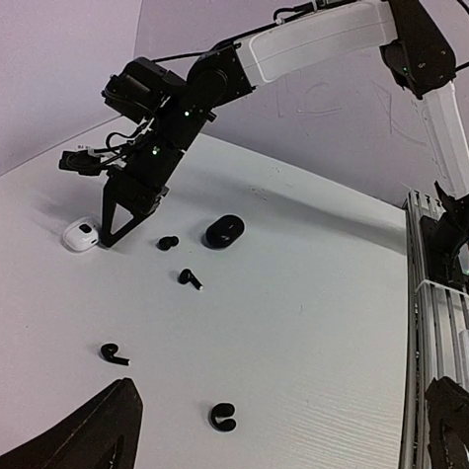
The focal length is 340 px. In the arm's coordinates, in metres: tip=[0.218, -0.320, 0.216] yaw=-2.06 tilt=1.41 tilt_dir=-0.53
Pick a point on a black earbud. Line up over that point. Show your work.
Black earbud: pixel (224, 410)
Where the gripper would land: below the picture
Offset right in the picture ≈ -0.004 m
Offset up in the picture ≈ 0.086 m
Picture right, in the arm's axes = (cos(yaw), sin(yaw)) = (cos(-2.06), sin(-2.06)) = (-0.470, -0.883)
Picture up, in the arm's axes = (-sin(yaw), cos(yaw)) = (0.883, -0.470)
Move = offset right * picture right + offset up * picture up = -0.004 * (-0.470, -0.883) + 0.086 * (0.883, -0.470) = (0.078, -0.037) m
Target = tip + move = (0.218, -0.320) + (0.078, -0.037) = (0.296, -0.357) m
Length of the move = sqrt(0.078^2 + (-0.037)^2) = 0.086 m
Lined up to begin with (within 0.02 m)? 0.086 >= 0.02, so no
